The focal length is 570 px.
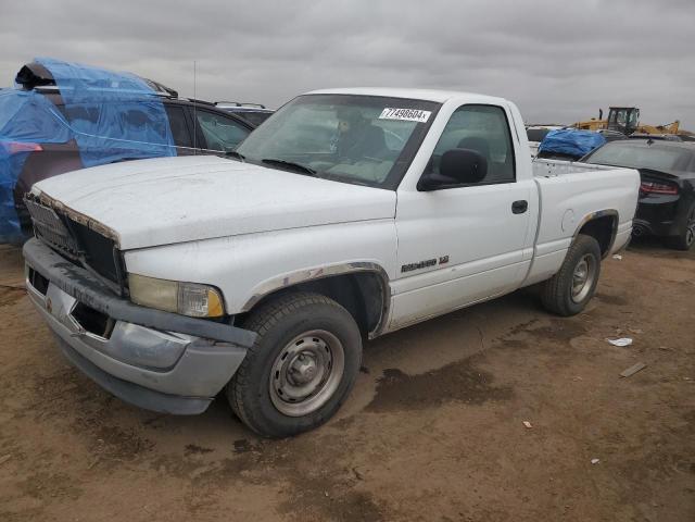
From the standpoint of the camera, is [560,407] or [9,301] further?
[9,301]

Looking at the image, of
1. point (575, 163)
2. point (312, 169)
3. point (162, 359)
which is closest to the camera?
point (162, 359)

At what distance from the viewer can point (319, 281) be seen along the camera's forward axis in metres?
3.22

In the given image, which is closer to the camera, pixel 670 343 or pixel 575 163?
pixel 670 343

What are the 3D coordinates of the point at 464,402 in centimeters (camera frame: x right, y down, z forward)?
(74, 90, 365)

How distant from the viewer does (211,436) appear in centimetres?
309

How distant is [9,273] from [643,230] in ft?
27.3

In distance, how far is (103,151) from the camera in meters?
5.79

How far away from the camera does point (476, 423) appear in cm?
340

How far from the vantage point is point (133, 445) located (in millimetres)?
2969

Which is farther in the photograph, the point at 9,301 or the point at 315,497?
the point at 9,301

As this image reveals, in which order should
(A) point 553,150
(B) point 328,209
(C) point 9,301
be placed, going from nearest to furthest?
(B) point 328,209, (C) point 9,301, (A) point 553,150

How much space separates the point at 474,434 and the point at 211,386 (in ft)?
5.08

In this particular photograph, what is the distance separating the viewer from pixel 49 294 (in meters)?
3.00

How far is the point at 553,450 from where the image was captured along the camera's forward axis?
3.17 metres

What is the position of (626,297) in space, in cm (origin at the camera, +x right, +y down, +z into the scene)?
(304, 40, 625)

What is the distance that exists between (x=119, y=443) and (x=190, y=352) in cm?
85

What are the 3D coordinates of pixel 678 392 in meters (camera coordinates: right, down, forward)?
(2.30, 0.91, 3.99)

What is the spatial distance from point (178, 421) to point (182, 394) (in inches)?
25.7

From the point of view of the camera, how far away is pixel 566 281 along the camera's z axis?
5.15 metres

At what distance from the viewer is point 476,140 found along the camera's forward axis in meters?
4.00

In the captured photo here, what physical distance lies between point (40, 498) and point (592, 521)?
8.19 ft

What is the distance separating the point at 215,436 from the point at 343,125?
211cm
